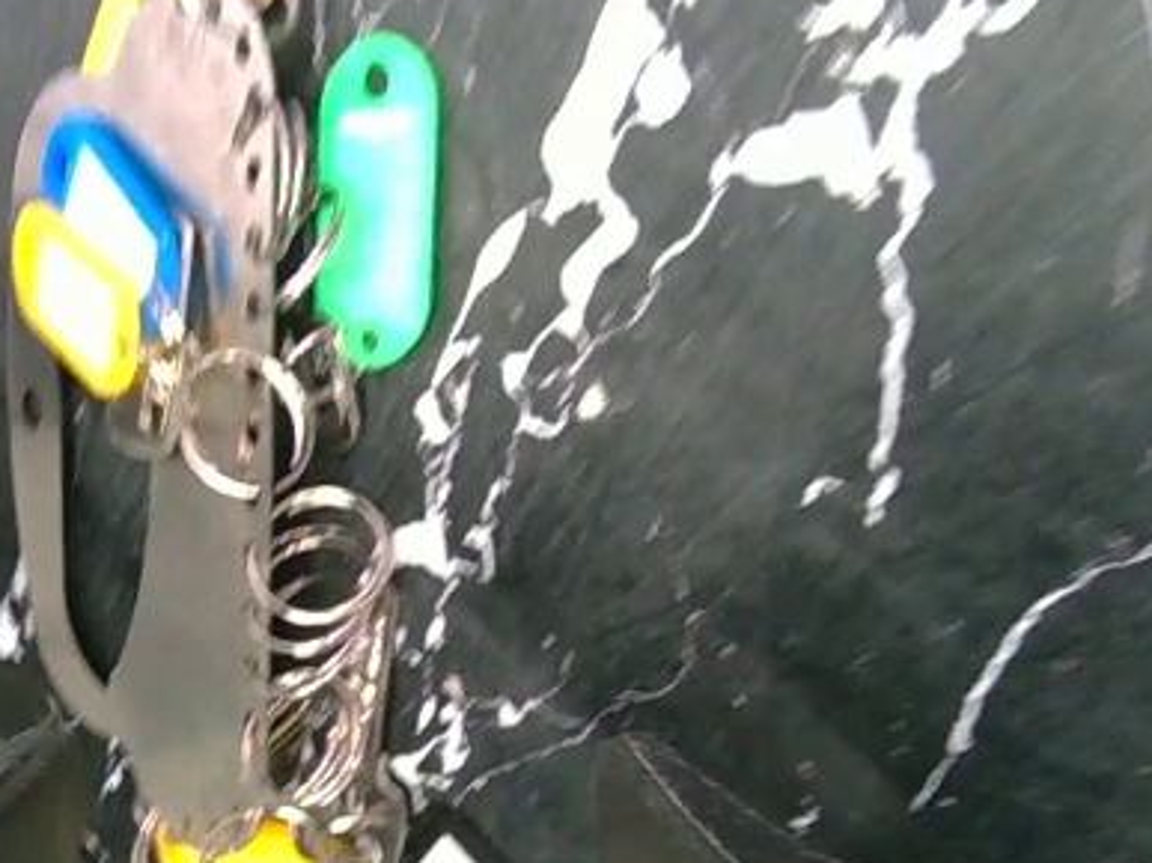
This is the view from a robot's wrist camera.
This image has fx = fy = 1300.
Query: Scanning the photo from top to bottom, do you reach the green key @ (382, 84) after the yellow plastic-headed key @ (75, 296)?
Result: no
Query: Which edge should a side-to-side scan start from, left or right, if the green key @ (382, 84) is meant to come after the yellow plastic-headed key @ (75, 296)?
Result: left
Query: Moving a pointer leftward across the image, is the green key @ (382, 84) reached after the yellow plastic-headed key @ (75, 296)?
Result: no
